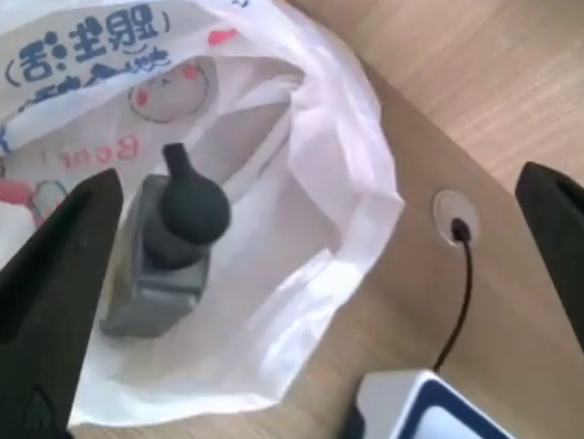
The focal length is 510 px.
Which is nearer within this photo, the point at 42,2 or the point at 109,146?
the point at 42,2

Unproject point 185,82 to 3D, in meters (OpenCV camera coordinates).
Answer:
(-0.081, -0.104, 0.379)

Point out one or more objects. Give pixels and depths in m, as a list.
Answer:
- scanner [431,436]: 0.308 m
- dark pump bottle [168,248]: 0.216 m

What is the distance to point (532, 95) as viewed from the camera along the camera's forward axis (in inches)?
17.30

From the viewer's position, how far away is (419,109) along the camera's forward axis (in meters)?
0.51

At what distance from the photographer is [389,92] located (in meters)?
0.50

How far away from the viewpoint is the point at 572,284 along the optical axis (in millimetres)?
102

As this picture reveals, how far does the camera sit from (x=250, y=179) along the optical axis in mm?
371

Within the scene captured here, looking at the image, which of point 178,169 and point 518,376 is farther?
point 518,376

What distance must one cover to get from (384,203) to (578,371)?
11.73 inches

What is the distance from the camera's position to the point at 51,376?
8.3 centimetres

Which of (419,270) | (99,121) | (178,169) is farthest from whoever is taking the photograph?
(419,270)

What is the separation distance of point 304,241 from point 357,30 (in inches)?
9.32

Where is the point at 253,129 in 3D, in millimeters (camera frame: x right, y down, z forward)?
(-30, -70, 389)

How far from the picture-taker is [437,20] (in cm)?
43.4

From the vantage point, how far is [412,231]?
45.0 cm

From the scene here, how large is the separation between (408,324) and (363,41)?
0.876ft

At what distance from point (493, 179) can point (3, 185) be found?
17.43 inches
